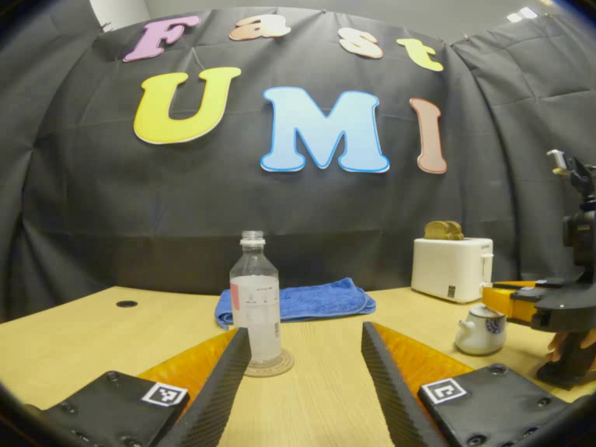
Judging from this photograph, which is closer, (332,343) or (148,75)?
(332,343)

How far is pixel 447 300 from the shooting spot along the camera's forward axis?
0.52m

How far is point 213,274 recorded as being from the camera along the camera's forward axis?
0.63 meters

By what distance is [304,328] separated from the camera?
1.461ft

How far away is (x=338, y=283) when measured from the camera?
64.5 cm

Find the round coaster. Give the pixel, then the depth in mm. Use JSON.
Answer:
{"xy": [267, 364], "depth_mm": 293}

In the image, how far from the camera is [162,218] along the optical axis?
1.980 ft

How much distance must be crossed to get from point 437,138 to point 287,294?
763 millimetres

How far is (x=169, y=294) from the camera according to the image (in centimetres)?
61.7

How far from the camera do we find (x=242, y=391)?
0.775 feet

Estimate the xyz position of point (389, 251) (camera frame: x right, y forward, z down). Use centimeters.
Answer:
(26.8, 68.8, 9.4)

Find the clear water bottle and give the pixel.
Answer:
(256, 309)

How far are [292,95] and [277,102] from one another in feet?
0.19

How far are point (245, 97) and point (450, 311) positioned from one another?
0.84 metres

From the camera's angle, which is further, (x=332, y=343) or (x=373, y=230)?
(x=373, y=230)

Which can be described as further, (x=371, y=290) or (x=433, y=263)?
(x=371, y=290)

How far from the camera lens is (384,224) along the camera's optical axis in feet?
2.24

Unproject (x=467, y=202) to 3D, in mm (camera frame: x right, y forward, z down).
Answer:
(612, 744, -83)

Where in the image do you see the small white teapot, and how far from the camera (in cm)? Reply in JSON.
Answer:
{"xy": [483, 331], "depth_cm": 24.2}

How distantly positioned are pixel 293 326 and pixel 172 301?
33.4 cm
